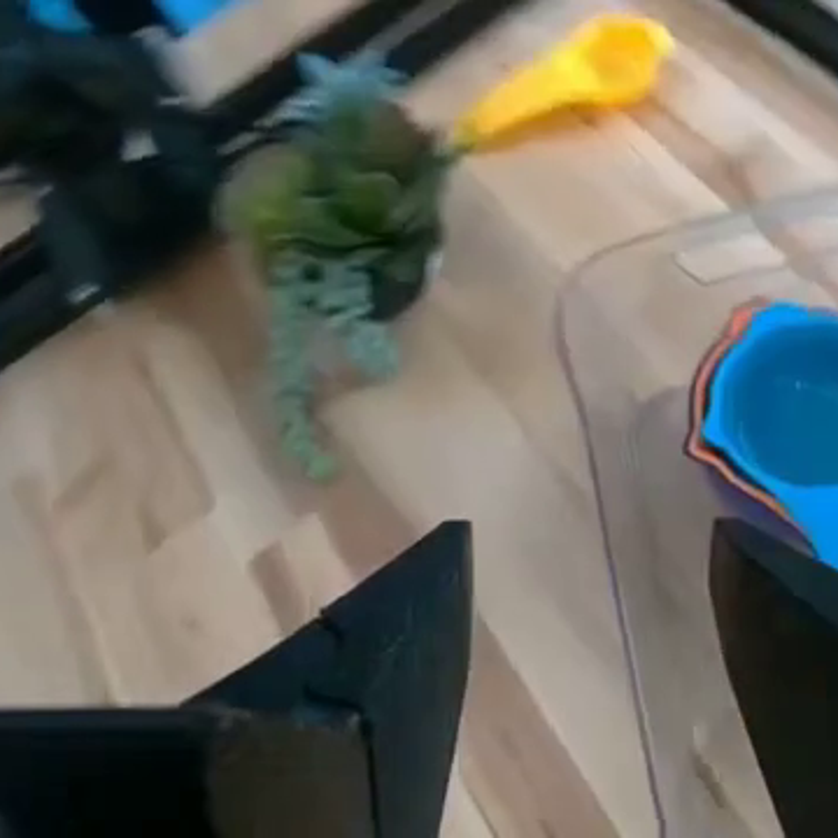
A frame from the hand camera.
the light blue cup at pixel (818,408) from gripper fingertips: 0.235 m
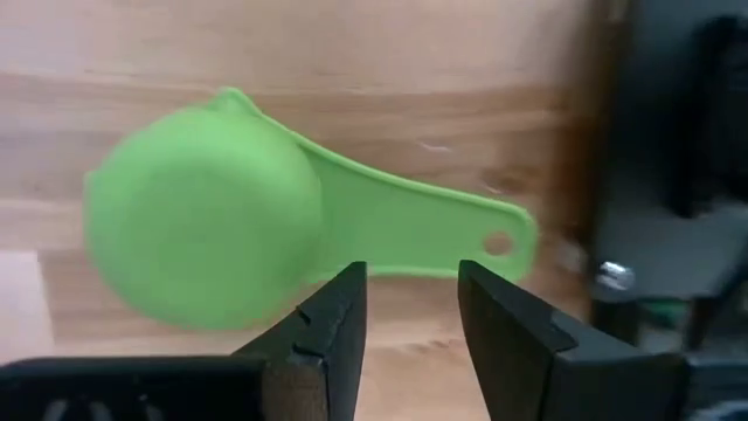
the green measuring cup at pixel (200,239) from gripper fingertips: 0.062 m
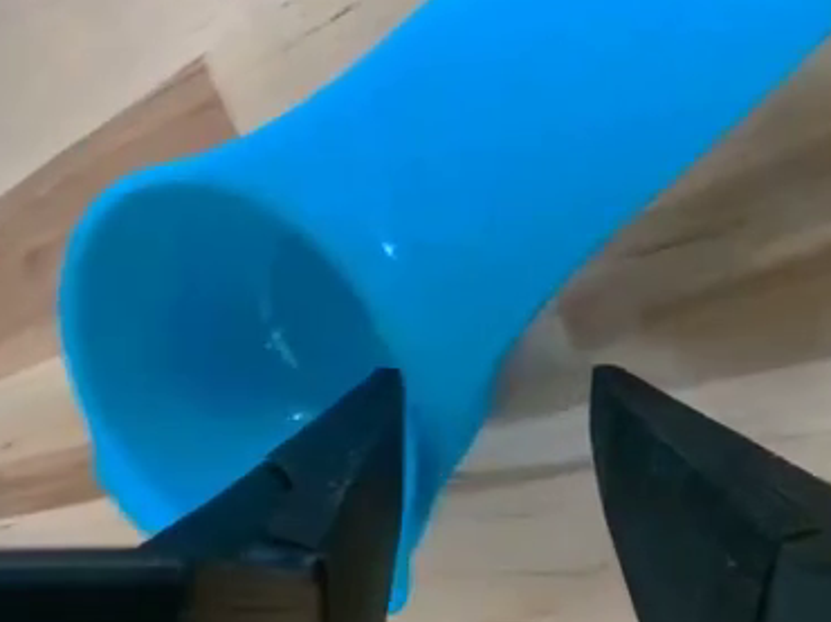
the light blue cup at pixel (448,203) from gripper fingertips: 0.036 m
